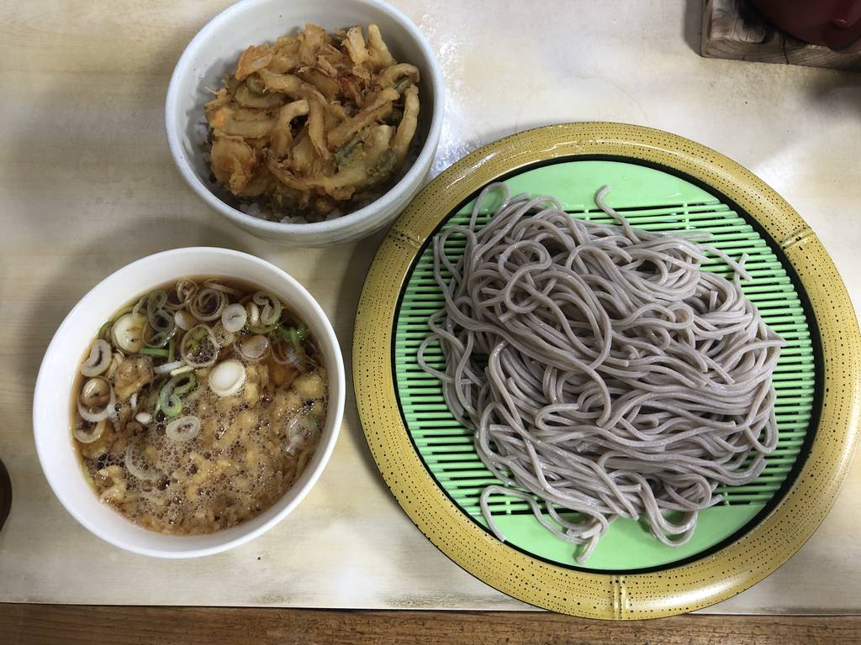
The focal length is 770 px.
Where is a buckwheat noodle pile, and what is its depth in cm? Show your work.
Pixel: (602, 369)
Endpoints: (441, 232), (747, 482)
Apparent size = sqrt((747 - 441)^2 + (482 - 232)^2) = 395 px
Actual size: about 20.7 cm
Depth = focal length * actual size / apparent size = 770 * 20.7 / 395 = 40.4 cm
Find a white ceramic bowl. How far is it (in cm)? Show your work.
Pixel: (81, 338)
Endpoints: (69, 511), (276, 269)
Apparent size = sqrt((276 - 69)^2 + (511 - 269)^2) = 318 px
Actual size: about 14.3 cm
Depth = focal length * actual size / apparent size = 770 * 14.3 / 318 = 34.6 cm
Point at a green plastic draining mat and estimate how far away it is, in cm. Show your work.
Pixel: (651, 215)
Endpoints: (437, 479), (772, 253)
Apparent size = sqrt((772 - 437)^2 + (479 - 253)^2) = 404 px
Actual size: about 21.5 cm
Depth = focal length * actual size / apparent size = 770 * 21.5 / 404 = 41.0 cm
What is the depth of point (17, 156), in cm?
45.4
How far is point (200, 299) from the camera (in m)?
0.368
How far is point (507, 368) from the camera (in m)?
0.410
